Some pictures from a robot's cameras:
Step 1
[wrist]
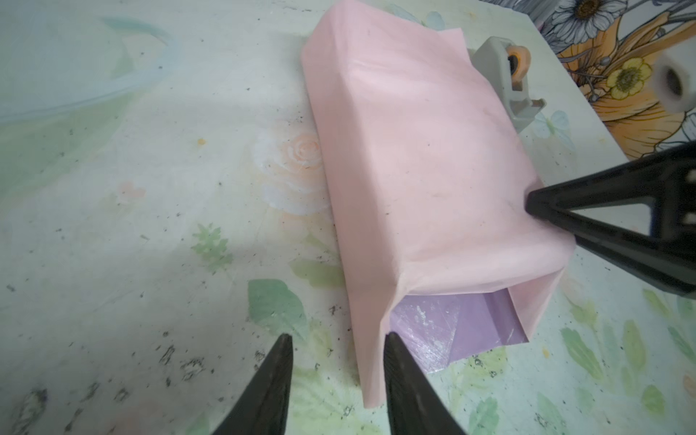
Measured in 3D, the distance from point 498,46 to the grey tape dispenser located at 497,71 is 3.1 cm.
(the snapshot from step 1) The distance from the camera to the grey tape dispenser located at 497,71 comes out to 31.9 cm.
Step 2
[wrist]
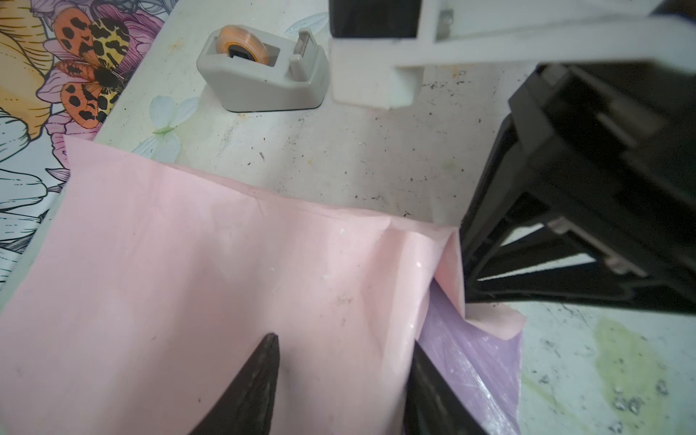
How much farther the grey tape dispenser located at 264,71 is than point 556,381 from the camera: 9.2 cm.
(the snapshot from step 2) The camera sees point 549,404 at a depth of 12.5 cm.
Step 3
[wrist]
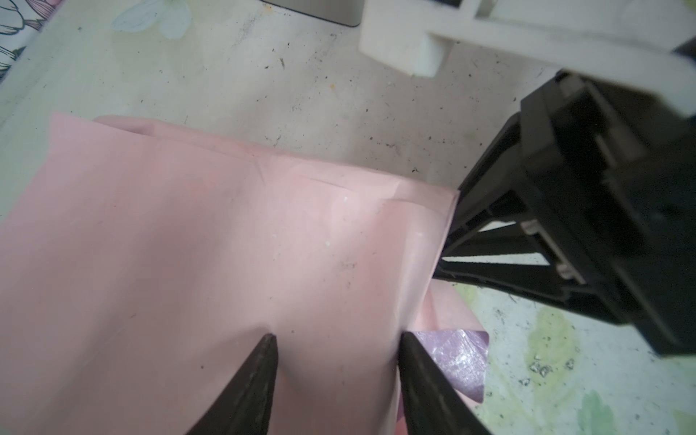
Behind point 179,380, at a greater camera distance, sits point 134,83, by 13.1 cm.
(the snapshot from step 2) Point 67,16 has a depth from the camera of 31.1 cm.
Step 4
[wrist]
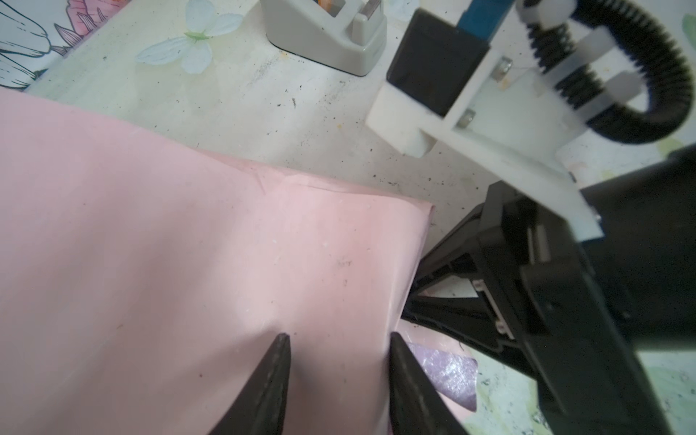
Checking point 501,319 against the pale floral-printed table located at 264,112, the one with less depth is point 501,319.
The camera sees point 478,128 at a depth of 9.8 cm.
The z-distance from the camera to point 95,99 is 25.1 cm.
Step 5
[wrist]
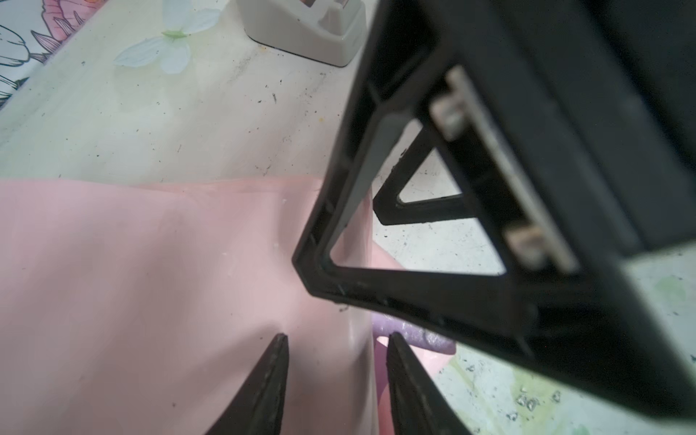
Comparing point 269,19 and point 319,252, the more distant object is point 269,19.
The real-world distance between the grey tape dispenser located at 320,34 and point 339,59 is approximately 2.6 cm.
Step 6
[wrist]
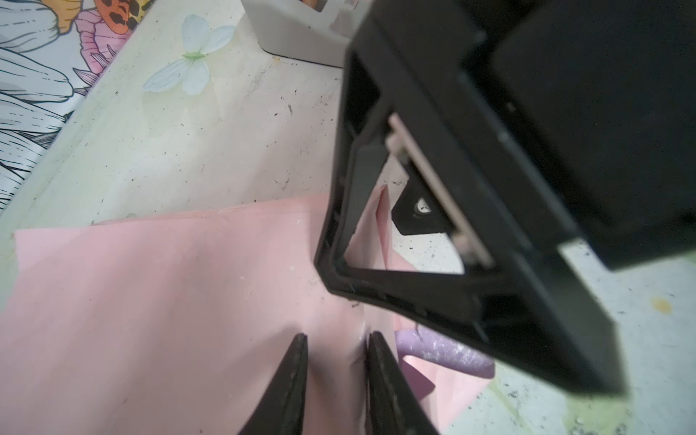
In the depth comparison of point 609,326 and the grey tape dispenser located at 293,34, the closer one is point 609,326.
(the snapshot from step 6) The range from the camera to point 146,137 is 25.4 cm.
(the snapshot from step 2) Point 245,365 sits 7.7 cm from the camera.
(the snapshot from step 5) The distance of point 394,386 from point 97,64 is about 38.8 cm.
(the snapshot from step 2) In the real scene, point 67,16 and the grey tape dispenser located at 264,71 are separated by 31.4 cm, point to point.
